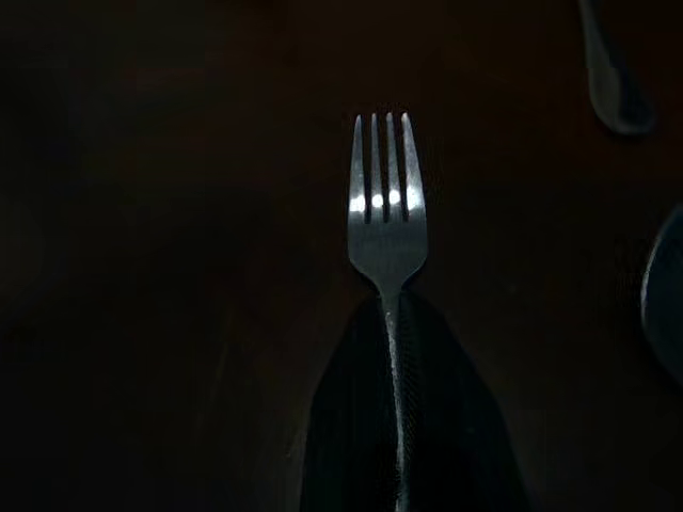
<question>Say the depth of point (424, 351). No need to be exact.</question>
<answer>8 centimetres</answer>
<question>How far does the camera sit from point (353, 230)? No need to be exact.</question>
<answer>12 centimetres</answer>
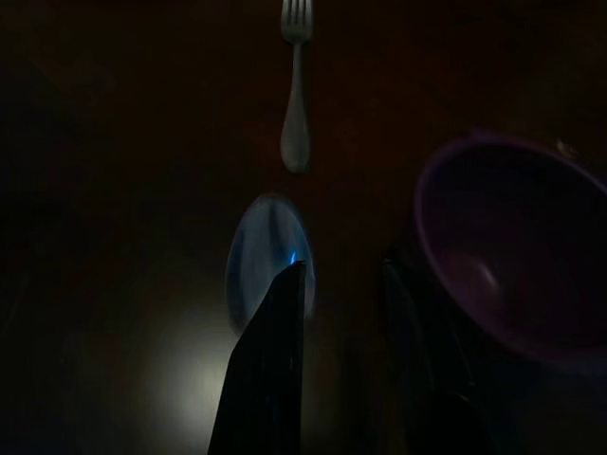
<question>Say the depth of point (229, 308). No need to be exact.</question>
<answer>18 centimetres</answer>
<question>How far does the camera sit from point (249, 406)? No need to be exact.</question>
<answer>6 centimetres</answer>
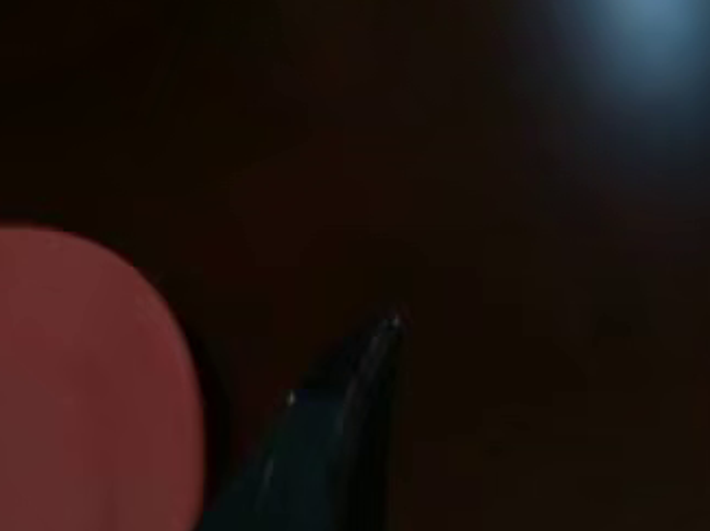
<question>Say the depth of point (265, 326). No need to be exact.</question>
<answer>22 centimetres</answer>
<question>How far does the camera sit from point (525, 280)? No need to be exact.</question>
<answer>20 centimetres</answer>
